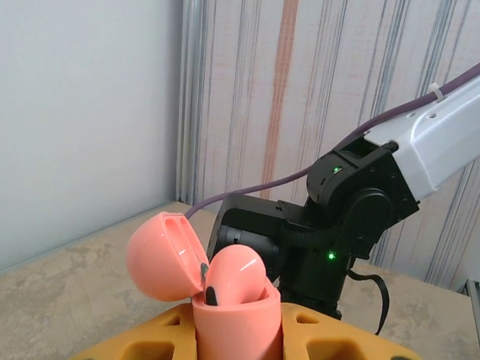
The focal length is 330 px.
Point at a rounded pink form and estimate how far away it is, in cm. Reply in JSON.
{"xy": [239, 268], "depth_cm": 8.2}
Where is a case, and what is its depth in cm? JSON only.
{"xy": [235, 336], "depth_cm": 7.2}
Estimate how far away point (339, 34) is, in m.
0.681
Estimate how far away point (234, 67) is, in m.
0.812
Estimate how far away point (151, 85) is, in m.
0.845
